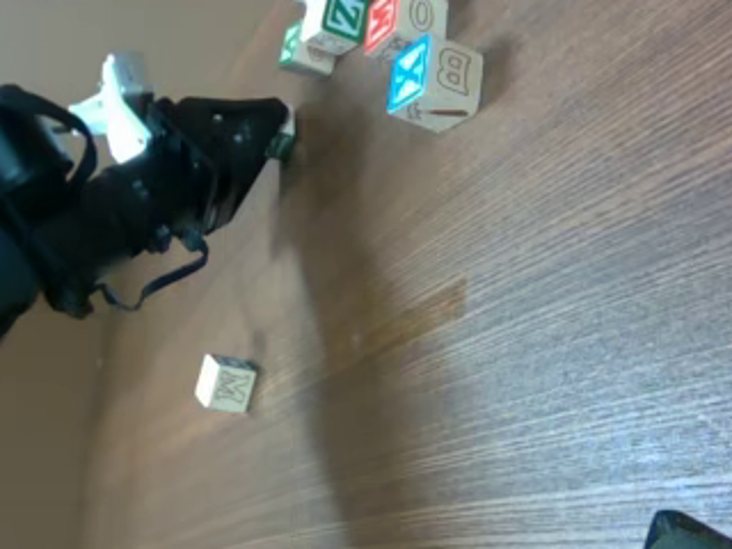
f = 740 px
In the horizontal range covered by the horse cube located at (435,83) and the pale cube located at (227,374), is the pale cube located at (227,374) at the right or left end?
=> Left
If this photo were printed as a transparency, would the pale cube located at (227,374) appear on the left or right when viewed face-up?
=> Left
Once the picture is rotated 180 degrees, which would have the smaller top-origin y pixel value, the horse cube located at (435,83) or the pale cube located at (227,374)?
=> The pale cube
